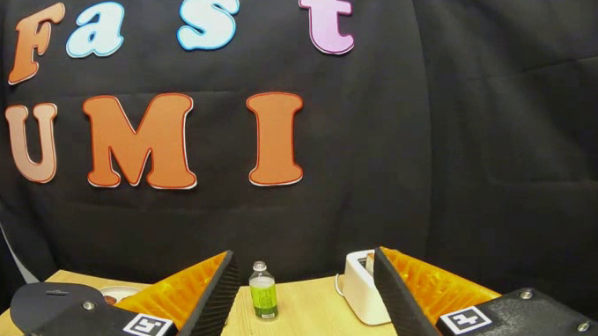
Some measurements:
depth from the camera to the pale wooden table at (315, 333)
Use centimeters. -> 57.8 cm
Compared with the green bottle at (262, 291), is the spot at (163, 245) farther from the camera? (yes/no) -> yes
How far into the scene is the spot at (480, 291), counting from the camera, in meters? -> 0.084 m
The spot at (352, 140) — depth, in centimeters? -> 88.4 cm
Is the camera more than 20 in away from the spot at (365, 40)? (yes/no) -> yes
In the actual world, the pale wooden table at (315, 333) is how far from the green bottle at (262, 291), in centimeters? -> 18.1 cm
